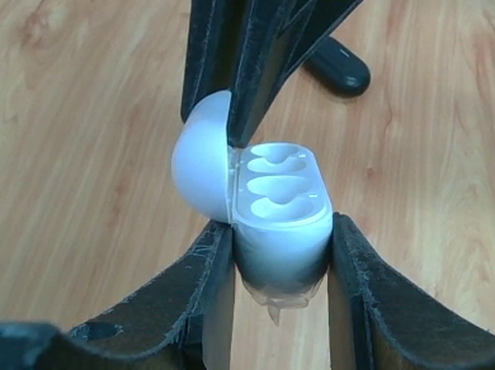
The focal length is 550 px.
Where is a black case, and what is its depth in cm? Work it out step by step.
Pixel: (338, 70)
Endpoints: (325, 87), (353, 54)
Size in pixels = √((353 − 325)² + (87 − 54)²) = 43 px
Actual size ≈ 3.7 cm
Depth = focal length × actual size ÷ size in pixels = 550 × 3.7 ÷ 43 = 47.3 cm
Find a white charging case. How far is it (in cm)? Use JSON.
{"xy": [284, 221], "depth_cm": 12.0}
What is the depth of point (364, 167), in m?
0.447
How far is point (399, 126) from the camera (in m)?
0.476
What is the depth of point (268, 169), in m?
0.135
